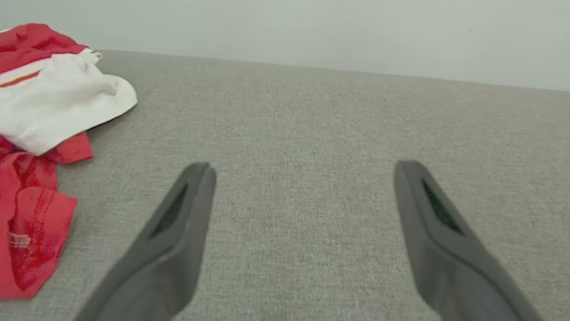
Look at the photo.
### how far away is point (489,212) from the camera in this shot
Close to 28 centimeters.

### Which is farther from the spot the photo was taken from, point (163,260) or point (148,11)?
Point (148,11).

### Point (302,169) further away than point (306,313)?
yes

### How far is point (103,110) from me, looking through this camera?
Its depth is about 31 centimeters.

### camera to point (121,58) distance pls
44 centimeters, roughly.

